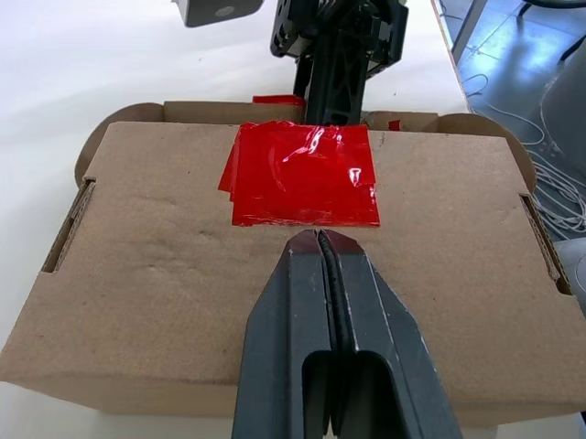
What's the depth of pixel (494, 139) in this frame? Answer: ~0.135 meters.
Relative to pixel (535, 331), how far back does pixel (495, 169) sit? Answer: ~0.033 meters.
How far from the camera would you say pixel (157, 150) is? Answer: ~0.124 meters.
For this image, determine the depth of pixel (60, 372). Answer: ~0.081 meters.
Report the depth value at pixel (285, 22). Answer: ~0.148 meters.
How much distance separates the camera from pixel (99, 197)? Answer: ~0.113 meters.
